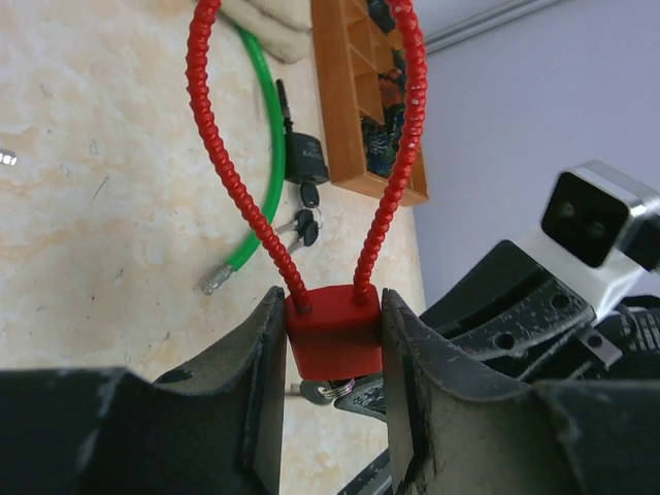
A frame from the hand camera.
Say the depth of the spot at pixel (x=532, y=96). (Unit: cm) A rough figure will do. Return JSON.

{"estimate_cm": 73}

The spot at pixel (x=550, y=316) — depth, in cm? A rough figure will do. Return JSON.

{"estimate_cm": 18}

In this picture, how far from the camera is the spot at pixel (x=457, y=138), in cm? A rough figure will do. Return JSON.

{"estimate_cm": 79}

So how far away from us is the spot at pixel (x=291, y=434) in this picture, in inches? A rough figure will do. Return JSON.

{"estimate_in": 15}

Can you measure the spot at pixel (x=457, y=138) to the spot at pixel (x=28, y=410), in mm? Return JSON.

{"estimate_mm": 836}

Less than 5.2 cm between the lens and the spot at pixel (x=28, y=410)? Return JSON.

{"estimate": true}

